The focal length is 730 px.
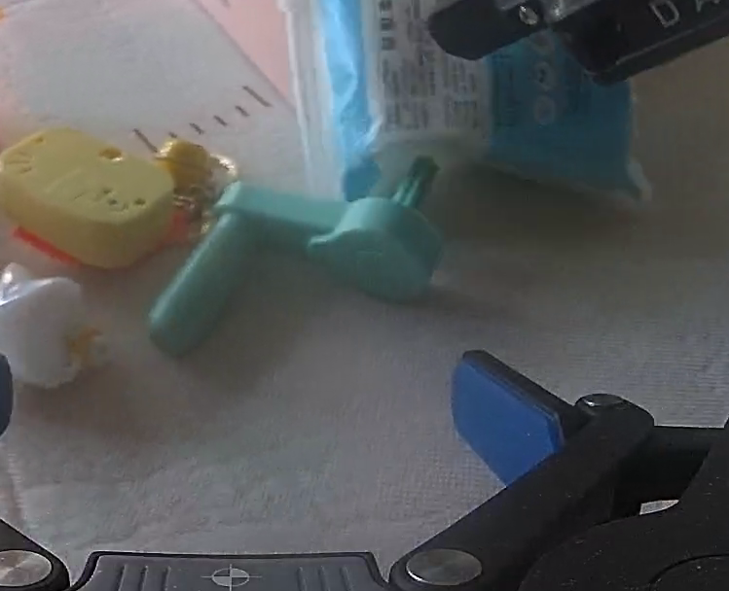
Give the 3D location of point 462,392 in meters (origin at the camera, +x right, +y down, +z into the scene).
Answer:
(0.019, 0.019, 0.139)

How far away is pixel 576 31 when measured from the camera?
127 millimetres

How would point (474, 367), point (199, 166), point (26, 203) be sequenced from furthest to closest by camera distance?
point (199, 166), point (26, 203), point (474, 367)

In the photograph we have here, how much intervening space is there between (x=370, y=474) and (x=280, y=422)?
0.03m

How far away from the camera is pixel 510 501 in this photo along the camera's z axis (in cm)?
8.0

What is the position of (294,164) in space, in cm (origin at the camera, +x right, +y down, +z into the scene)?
(-2.5, -4.6, 25.6)

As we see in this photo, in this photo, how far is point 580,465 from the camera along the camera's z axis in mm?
88

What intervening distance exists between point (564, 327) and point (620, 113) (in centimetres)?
6.2

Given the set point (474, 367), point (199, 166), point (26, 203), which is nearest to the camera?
point (474, 367)

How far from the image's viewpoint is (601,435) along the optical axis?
96 millimetres

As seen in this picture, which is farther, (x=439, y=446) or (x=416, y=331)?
(x=416, y=331)

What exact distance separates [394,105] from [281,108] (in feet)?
0.30

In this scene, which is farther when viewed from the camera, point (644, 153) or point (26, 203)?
point (644, 153)

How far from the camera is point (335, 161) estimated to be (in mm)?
218

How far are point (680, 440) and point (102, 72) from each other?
28.9cm

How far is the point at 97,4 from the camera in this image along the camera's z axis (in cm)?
35.5

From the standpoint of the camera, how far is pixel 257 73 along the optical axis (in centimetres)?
29.8

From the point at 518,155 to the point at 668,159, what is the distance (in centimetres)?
8.7

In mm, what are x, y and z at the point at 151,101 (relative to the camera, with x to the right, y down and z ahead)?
(-88, -80, 286)

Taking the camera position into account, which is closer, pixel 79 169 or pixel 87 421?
pixel 87 421

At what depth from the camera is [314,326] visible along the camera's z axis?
0.21 meters

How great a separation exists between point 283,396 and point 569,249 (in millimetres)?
102

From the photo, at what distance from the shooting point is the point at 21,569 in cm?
6.2
